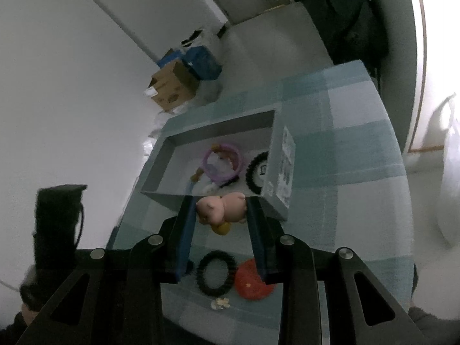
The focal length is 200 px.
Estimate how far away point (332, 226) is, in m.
0.150
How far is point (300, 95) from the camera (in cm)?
27.0
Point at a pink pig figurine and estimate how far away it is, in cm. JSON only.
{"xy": [221, 209], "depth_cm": 11.3}
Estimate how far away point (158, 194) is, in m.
0.223
